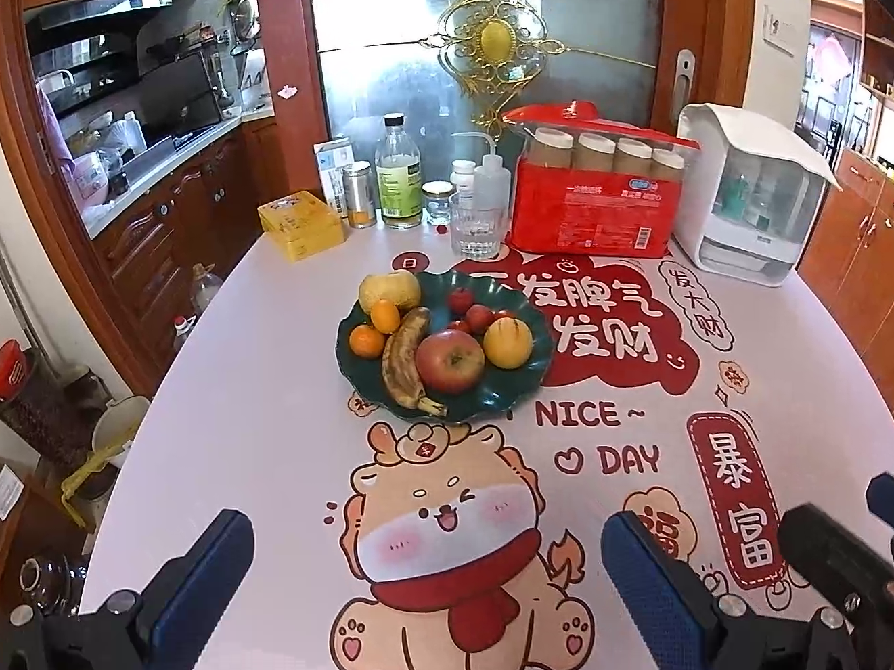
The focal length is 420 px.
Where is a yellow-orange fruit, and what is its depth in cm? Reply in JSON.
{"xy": [509, 340], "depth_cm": 41.6}
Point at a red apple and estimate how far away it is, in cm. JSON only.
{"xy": [450, 360], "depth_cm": 39.4}
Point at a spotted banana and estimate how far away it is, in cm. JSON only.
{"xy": [402, 358], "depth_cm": 42.1}
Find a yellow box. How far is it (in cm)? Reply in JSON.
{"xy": [300, 225], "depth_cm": 61.3}
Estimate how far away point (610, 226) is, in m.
0.560
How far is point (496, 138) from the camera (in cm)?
64.4
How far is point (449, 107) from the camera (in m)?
0.615
